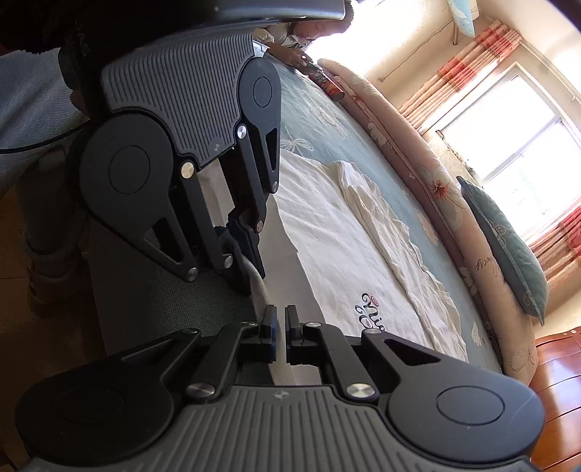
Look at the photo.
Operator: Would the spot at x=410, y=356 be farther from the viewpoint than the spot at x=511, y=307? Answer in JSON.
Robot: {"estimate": false}
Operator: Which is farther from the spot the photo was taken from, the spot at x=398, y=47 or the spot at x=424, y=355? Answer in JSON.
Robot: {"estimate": "spot at x=398, y=47"}
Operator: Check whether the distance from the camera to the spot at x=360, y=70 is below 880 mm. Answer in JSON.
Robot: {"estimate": false}
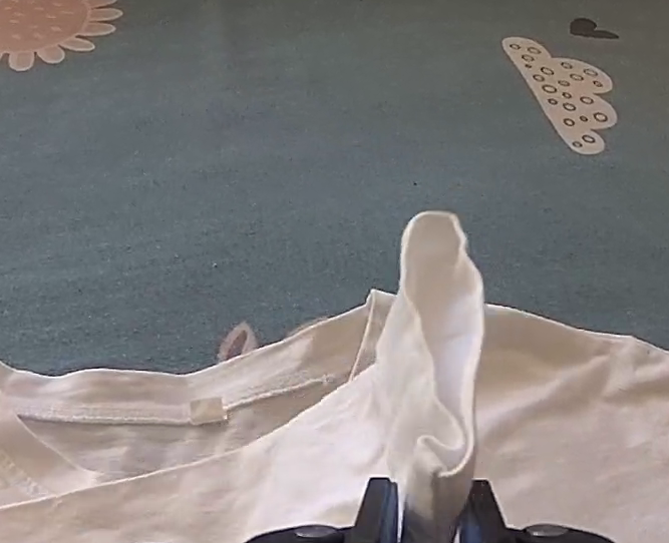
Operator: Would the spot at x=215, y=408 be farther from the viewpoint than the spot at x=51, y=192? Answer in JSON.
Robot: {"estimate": false}
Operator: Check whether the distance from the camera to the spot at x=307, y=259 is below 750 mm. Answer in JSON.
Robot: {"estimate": true}
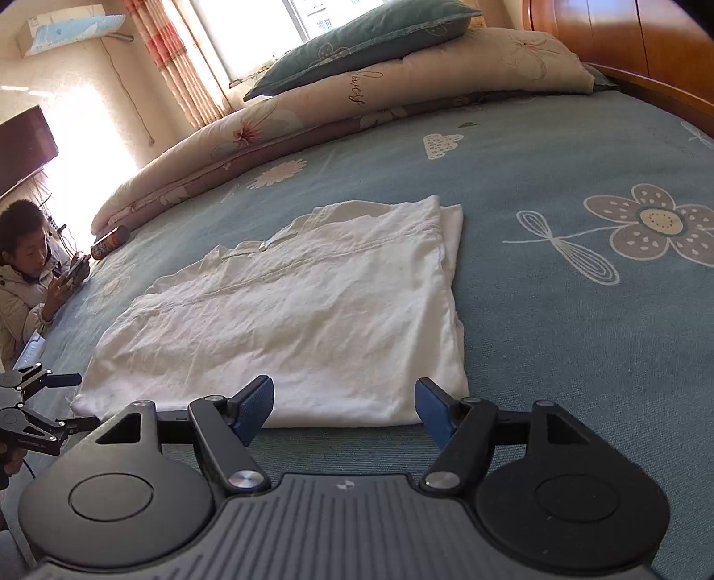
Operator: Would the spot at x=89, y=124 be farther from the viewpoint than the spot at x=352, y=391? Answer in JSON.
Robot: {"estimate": true}
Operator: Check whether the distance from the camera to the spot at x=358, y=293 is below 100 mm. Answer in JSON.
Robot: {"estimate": false}
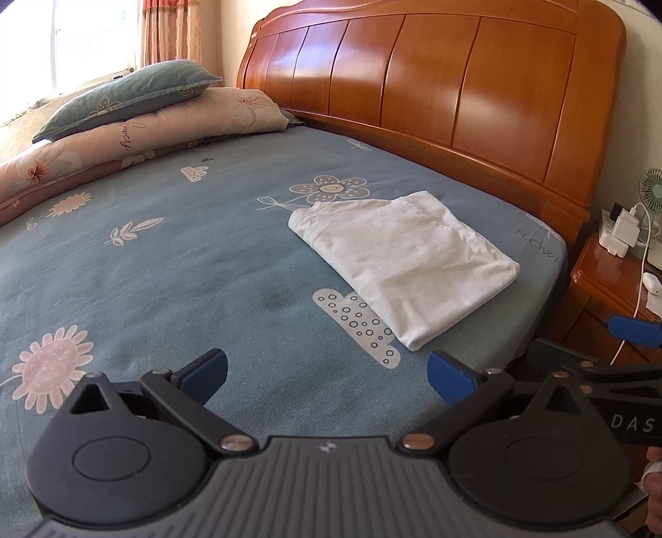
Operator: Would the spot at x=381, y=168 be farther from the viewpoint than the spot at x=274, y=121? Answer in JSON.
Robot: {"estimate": false}
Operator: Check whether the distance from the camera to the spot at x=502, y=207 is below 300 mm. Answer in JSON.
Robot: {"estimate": false}
